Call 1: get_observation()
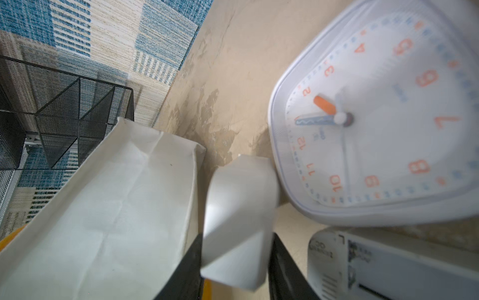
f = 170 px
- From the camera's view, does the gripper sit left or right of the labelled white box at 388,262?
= left
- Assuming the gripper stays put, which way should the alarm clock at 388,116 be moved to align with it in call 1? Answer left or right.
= left
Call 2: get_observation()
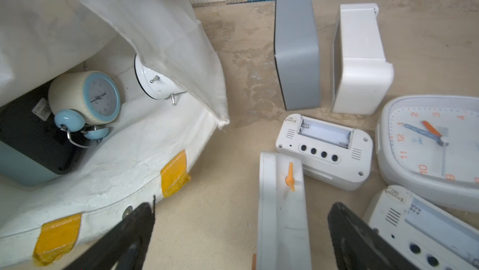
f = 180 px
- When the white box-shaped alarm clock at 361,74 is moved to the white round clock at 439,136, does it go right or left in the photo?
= right
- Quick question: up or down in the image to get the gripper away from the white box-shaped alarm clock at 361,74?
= down
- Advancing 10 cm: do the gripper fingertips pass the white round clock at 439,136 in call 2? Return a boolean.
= True
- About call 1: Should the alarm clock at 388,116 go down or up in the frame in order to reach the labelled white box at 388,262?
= down
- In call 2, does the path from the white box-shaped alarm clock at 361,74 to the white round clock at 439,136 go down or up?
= down
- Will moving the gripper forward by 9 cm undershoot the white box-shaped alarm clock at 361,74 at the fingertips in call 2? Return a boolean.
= True
